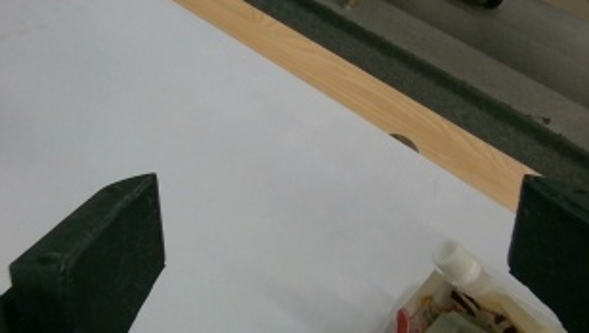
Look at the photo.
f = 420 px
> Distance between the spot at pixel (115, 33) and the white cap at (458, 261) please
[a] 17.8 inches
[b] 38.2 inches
[a] 17.8 inches
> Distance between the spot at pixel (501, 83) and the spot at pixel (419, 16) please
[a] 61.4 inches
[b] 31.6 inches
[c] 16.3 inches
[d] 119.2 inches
[c] 16.3 inches
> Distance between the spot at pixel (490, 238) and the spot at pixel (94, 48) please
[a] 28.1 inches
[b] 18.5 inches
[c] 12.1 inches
[b] 18.5 inches
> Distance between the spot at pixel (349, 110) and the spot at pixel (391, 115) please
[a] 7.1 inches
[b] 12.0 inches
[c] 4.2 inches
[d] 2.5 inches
[d] 2.5 inches
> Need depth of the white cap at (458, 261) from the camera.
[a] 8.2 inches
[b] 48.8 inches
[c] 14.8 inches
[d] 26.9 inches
[a] 8.2 inches
